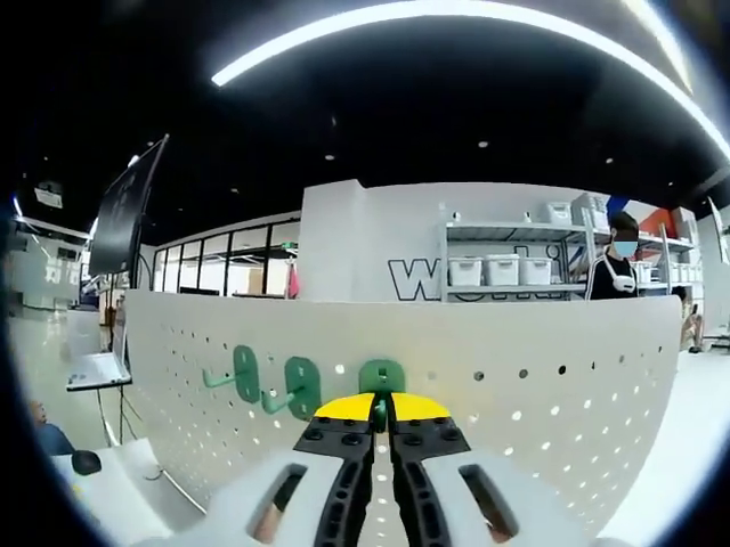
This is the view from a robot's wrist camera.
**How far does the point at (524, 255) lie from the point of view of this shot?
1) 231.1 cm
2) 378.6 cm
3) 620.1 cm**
1

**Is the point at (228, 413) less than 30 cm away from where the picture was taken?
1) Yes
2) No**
1

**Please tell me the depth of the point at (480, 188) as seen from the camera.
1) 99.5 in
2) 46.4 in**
1

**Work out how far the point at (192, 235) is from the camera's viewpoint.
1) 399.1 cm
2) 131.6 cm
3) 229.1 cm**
1

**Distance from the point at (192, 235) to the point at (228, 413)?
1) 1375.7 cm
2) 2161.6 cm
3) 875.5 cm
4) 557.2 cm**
4

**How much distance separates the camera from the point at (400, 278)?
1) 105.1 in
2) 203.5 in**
1

